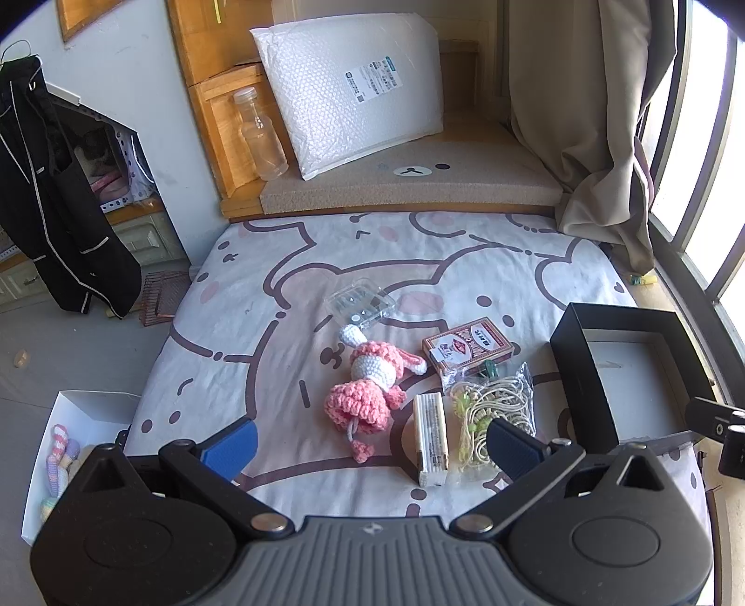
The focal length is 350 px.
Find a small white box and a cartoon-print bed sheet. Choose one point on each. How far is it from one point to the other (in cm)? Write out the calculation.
Small white box: pixel (431, 434), depth ~ 28.5 cm
Cartoon-print bed sheet: pixel (224, 299), depth ~ 48.4 cm
Offset in the image plane ~ 30.5 cm
Depth offset = 48.4 - 28.5 = 19.9 cm
Straight-line distance = sqrt(offset in the image plane**2 + depth offset**2) = sqrt(30.5**2 + 19.9**2) = 36.4 cm
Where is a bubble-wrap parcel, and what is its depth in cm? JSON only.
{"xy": [354, 89], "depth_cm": 53.4}
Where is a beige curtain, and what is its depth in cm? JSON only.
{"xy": [596, 117], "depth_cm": 42.6}
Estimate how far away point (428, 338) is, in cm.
39.3
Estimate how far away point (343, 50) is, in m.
0.483
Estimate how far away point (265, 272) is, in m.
0.513
